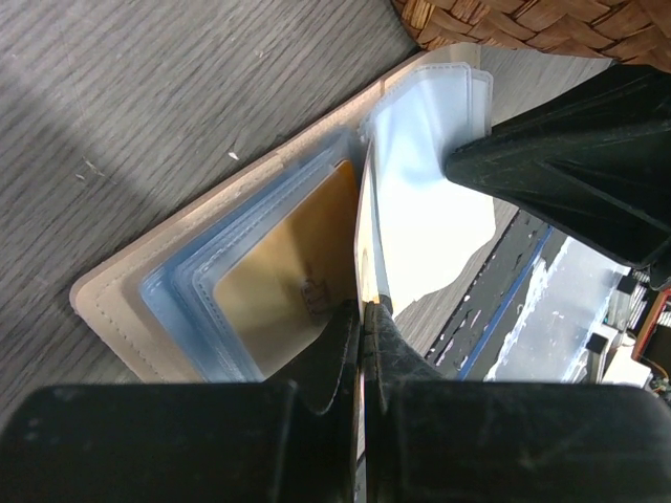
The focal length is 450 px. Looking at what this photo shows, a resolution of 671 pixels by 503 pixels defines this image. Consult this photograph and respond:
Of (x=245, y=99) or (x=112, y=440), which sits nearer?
(x=112, y=440)

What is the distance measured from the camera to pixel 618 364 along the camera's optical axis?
847 mm

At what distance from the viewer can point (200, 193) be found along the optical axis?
0.368 ft

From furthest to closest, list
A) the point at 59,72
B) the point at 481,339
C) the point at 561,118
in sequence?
the point at 481,339 > the point at 561,118 > the point at 59,72

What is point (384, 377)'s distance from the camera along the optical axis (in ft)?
0.27

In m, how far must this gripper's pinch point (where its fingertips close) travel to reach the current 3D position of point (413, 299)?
0.06

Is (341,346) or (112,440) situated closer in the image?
(112,440)

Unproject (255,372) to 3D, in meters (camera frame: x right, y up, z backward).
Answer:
(-0.023, -0.035, -0.131)

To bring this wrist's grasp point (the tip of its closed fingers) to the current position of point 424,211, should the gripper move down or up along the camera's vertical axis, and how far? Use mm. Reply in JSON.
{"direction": "up", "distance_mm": 35}

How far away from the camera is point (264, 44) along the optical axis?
109 mm

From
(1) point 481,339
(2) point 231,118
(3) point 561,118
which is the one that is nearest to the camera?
(2) point 231,118

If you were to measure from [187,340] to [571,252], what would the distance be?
14.80 inches

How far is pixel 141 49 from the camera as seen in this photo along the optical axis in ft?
0.30

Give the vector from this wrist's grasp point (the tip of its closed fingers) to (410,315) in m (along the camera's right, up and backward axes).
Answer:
(0.029, -0.012, -0.067)

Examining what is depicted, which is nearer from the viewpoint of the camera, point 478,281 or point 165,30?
point 165,30

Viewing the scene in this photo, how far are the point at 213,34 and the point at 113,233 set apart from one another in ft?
0.16

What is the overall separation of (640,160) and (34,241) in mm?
160

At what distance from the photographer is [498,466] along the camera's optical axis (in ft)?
0.10

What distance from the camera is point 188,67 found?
9.8cm

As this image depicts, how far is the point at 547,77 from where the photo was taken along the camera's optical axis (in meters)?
0.23

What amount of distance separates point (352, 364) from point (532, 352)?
388 mm

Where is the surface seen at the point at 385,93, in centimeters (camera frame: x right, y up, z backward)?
(1.6, 5.0, -14.2)

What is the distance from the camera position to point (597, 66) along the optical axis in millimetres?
279

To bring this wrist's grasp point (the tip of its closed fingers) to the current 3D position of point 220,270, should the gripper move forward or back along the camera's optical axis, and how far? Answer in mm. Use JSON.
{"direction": "back", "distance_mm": 35}

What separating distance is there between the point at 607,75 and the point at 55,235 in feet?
0.51

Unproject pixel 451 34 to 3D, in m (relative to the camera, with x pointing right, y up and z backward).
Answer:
(0.034, 0.063, -0.129)

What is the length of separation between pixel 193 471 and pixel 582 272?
51.2cm
